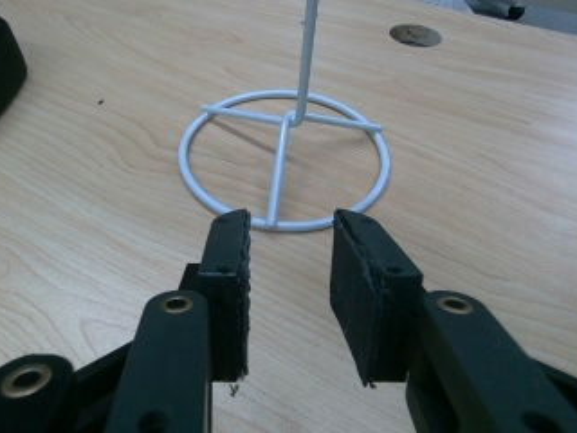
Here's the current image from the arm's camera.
- Point to a small round dark port.
- x=415, y=35
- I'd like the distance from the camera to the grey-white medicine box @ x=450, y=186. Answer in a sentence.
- I'd need a view that shows the grey-white medicine box, and this one doesn't.
- Can you measure the point at x=251, y=231 to the point at x=442, y=249? Answer in a sentence.
- The straight-line distance between the point at x=251, y=231 and the point at x=442, y=249 is 10.1 cm.
- distance from camera to the point at x=532, y=35? Answer in a sentence.
- The distance from the camera to the point at x=532, y=35 is 39.3 cm.
